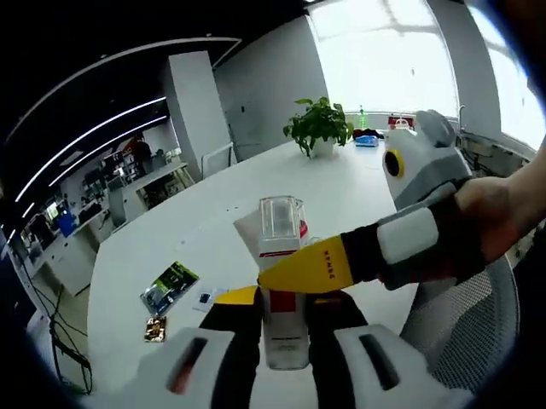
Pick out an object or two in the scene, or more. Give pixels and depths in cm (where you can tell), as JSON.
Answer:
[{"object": "white table", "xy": [205, 230], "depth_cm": 55.7}, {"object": "clear cap", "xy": [279, 218]}, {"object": "potted plant", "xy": [319, 126], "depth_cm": 83.3}]

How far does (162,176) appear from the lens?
2.05 meters

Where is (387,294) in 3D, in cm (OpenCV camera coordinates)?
(19.2, 15.6, 23.8)

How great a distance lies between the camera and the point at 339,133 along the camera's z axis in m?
0.84

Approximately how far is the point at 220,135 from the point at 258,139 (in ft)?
2.60

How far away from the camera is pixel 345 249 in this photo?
0.08 m

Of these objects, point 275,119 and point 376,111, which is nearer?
point 376,111

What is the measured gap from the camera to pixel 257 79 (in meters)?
2.62

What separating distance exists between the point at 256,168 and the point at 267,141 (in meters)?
2.38

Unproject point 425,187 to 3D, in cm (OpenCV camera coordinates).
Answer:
(10.7, -1.2, 9.7)

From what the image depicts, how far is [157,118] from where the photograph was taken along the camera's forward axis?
13.678ft

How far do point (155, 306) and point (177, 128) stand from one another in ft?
10.17

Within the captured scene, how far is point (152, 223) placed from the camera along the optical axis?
2.324 feet

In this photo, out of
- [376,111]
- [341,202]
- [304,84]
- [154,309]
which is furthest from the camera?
[304,84]

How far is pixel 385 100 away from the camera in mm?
1659

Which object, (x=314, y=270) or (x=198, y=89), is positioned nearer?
(x=314, y=270)

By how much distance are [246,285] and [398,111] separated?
2400mm

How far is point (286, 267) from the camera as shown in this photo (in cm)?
8.0
